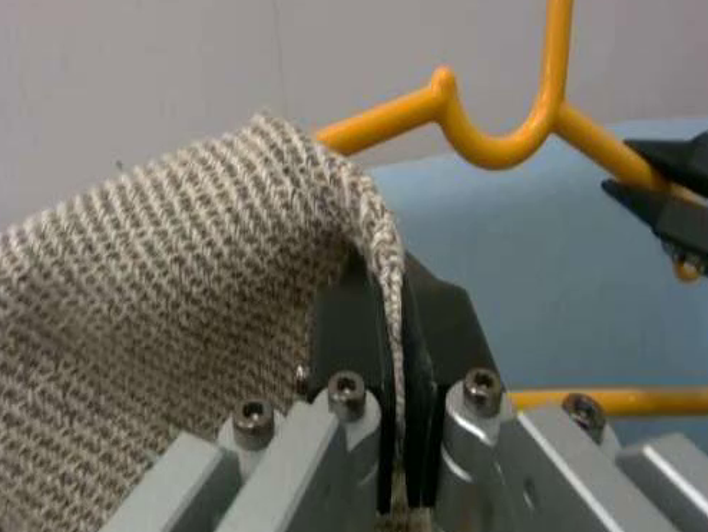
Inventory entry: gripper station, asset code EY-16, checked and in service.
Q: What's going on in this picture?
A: A gripper with black fingertips is pinching the edge of a beige and grey knitted fabric that hangs partly over a yellow-orange hanger. Another black gripper holds the hanger at the right side. Behind them are a blue surface and a plain pale wall.
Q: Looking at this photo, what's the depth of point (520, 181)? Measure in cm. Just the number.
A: 60.6
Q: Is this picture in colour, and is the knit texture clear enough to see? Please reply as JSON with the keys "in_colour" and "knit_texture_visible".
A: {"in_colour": true, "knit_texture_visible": true}
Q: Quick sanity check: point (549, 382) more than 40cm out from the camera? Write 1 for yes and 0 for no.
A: 1
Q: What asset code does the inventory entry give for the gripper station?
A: The asset code given for the gripper station is EY-16.
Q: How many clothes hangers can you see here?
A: Just one.
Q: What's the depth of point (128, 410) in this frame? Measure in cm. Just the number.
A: 14.1
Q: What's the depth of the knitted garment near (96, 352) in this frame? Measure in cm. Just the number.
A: 13.7
